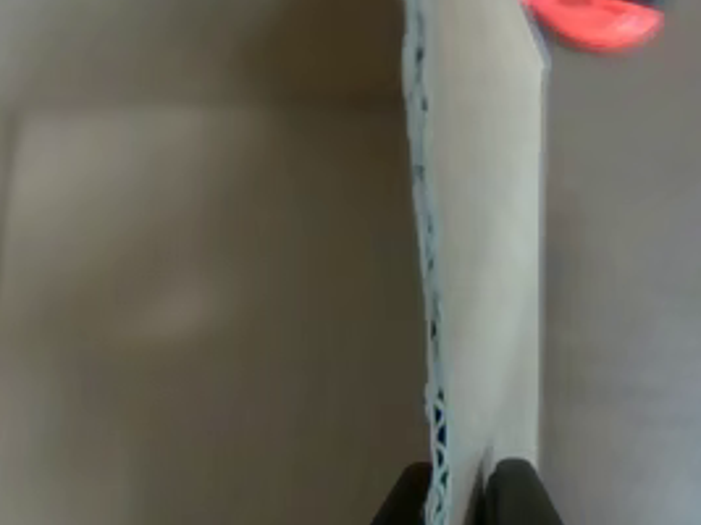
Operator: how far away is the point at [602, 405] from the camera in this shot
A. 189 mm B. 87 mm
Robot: A
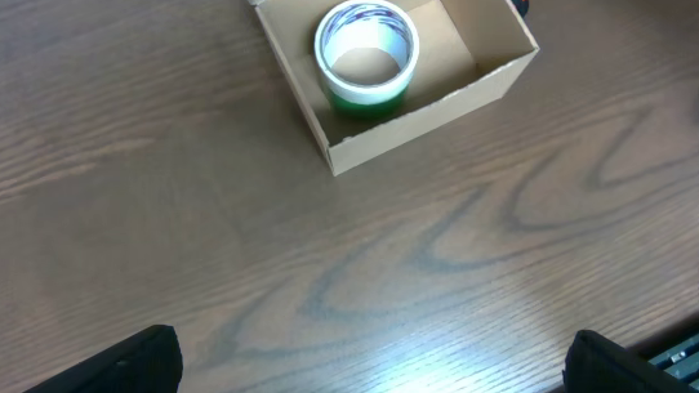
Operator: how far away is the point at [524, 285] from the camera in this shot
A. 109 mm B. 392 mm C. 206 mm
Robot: B
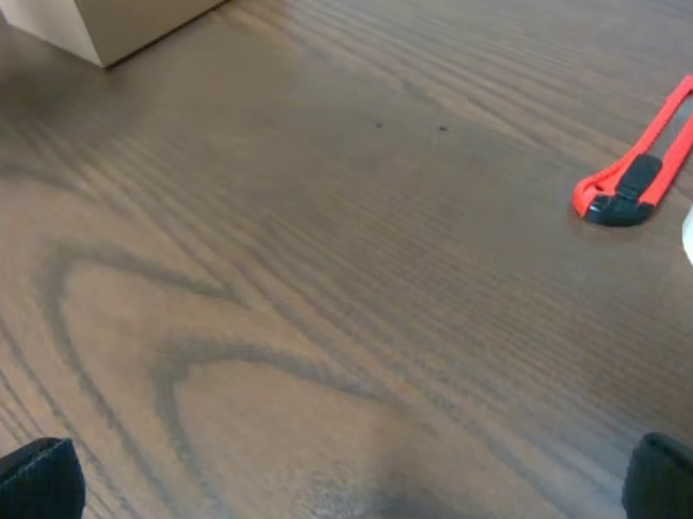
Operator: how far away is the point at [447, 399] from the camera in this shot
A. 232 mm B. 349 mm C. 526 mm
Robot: A
